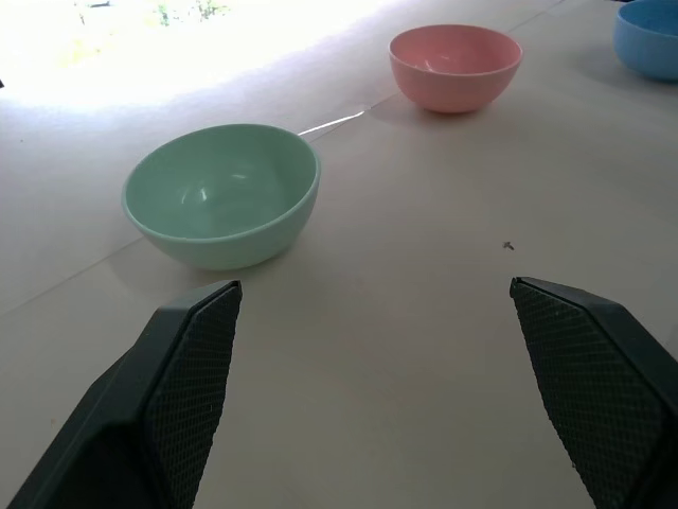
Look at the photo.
> Estimate the real-world distance between the green bowl at (224, 194) and the point at (90, 215).
The distance is about 11.7 cm.
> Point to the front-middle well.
I'd need a view that shows the front-middle well, and this one doesn't.
> how about the point at (92, 199), is it farther than 80 cm from the camera
No
> Could you estimate how far the point at (66, 347) is from the camera?
The point at (66, 347) sits about 25.1 cm away.
